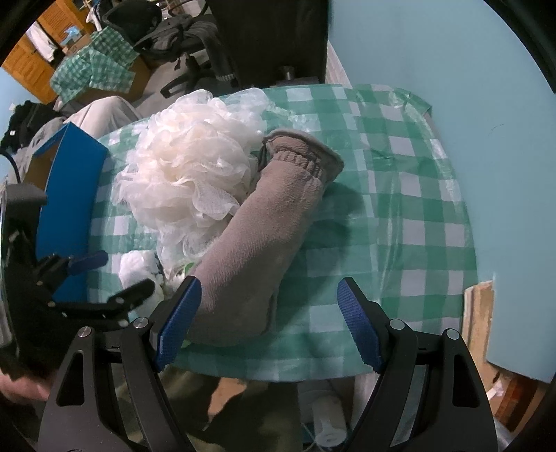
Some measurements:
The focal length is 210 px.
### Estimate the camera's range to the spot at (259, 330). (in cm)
About 19cm

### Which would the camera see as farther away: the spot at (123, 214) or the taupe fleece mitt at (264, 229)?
The spot at (123, 214)

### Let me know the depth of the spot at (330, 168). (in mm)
About 179mm

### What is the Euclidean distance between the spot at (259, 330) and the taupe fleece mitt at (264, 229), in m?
About 0.11m

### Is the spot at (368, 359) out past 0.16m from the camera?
No

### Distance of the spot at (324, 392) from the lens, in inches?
About 29in

